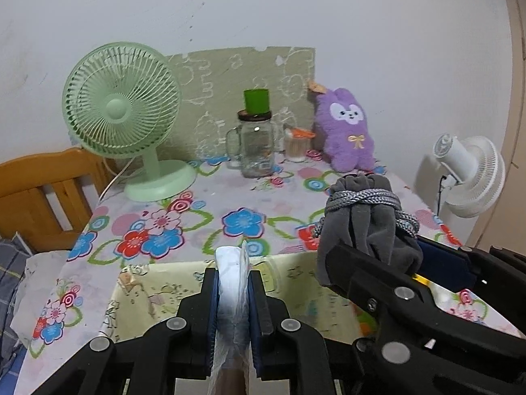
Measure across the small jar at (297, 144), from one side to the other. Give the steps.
Actual size ~ 6.3 cm
Opposite edges: (284, 144), (310, 145)
Apparent size = sqrt((310 - 284)**2 + (145 - 144)**2) = 26 px
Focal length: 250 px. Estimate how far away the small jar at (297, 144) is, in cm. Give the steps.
Depth = focal length * actual size / apparent size = 250 * 6.3 / 26 = 60.6 cm
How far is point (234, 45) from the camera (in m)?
0.498
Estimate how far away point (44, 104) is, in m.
0.514
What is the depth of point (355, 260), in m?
0.091
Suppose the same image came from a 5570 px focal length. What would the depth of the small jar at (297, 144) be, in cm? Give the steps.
Depth = focal length * actual size / apparent size = 5570 * 6.3 / 26 = 1349.7 cm
